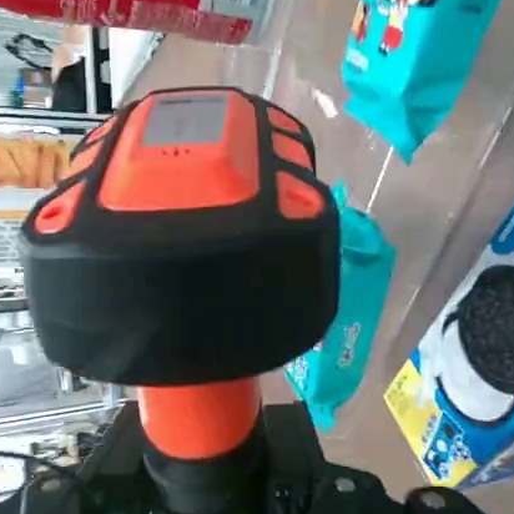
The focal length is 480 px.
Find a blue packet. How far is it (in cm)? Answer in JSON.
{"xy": [422, 18], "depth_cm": 16.9}
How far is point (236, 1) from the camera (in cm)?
21.2
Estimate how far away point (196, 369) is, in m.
0.076
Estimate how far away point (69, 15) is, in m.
0.201
